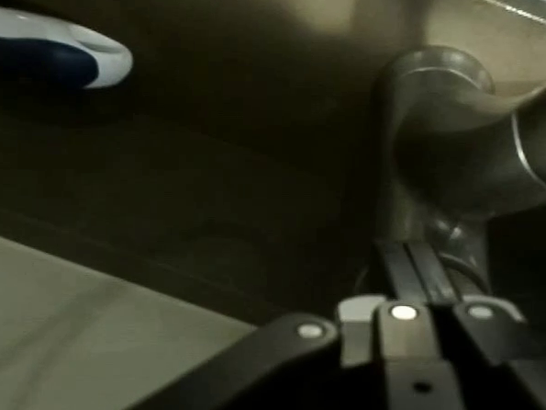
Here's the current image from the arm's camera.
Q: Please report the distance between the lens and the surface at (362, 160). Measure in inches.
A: Looks like 15 inches.
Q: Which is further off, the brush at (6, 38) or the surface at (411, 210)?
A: I'd go with the brush at (6, 38).
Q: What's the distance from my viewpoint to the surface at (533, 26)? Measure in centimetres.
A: About 32 centimetres from the camera.
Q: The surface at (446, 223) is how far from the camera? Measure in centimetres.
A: 24 centimetres from the camera.
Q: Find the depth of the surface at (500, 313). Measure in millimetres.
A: 126 millimetres.
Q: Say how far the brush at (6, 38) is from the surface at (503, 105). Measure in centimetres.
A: ~22 centimetres
